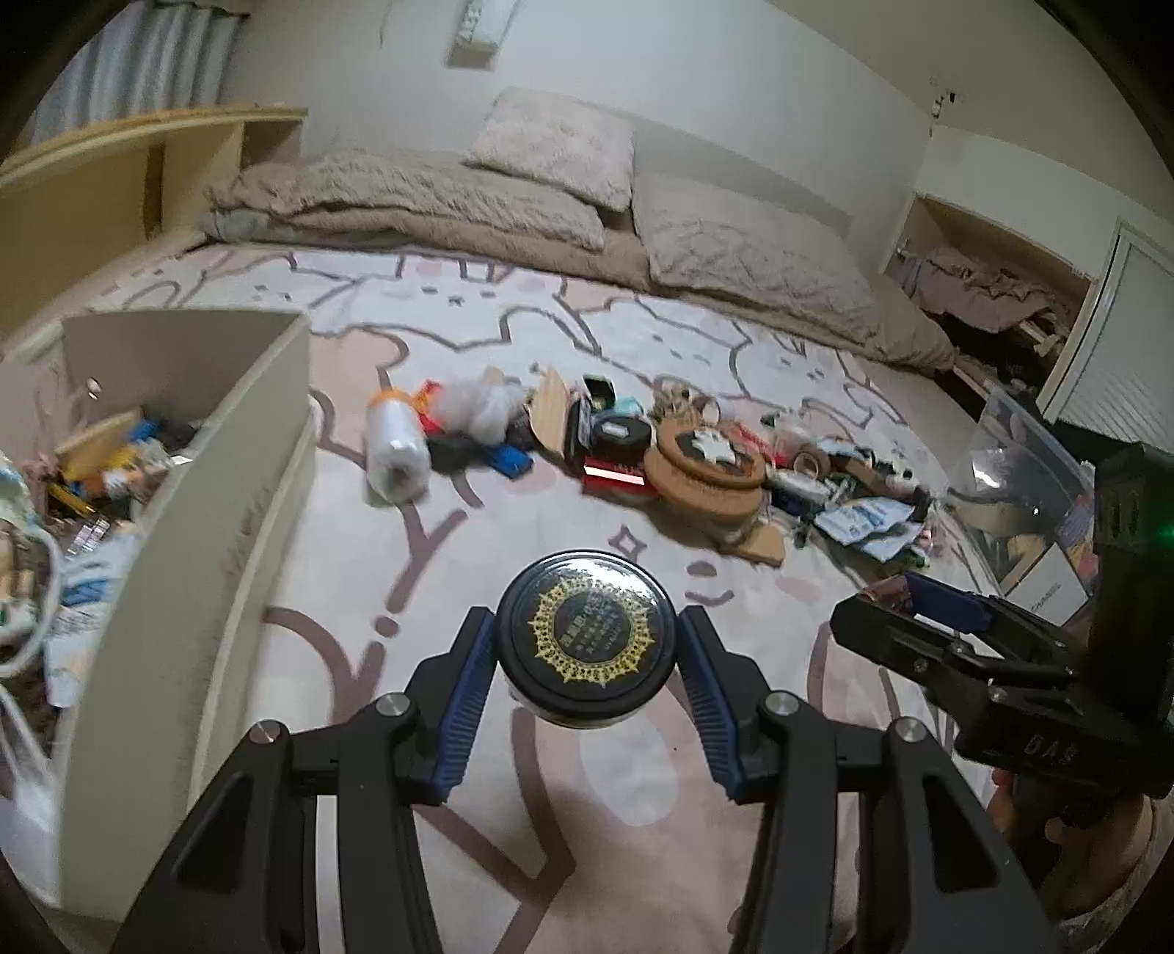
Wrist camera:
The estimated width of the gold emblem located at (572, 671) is 29 mm.
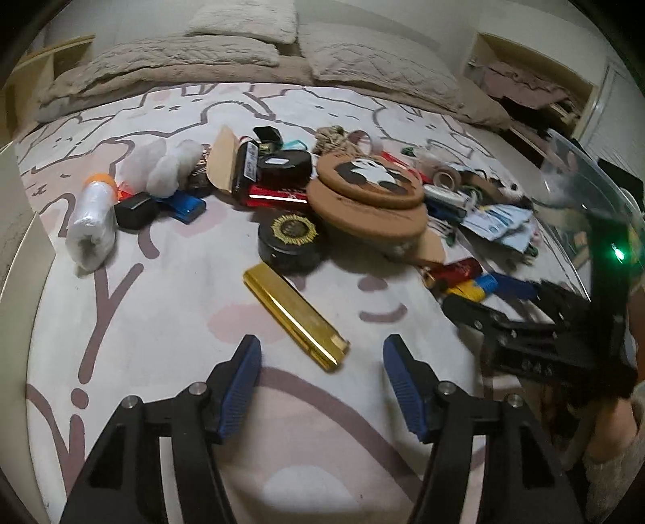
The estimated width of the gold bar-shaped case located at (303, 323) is 20 mm.
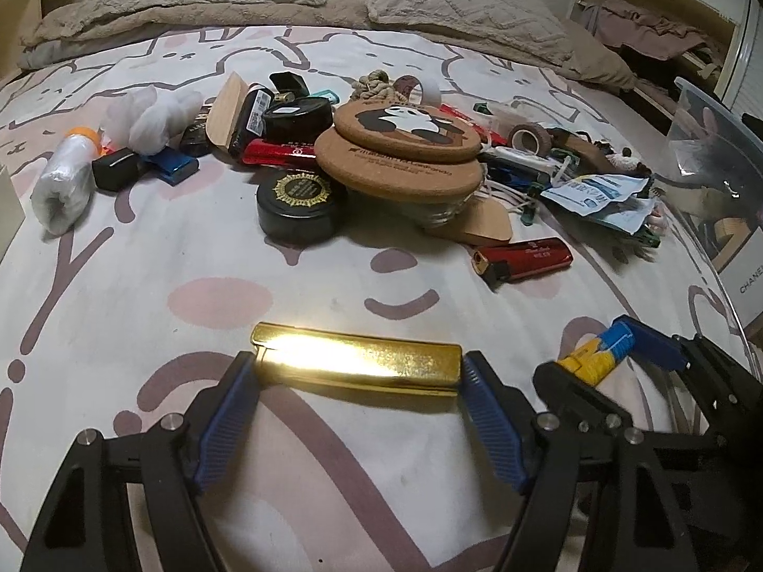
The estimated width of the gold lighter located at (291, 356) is 19 mm.
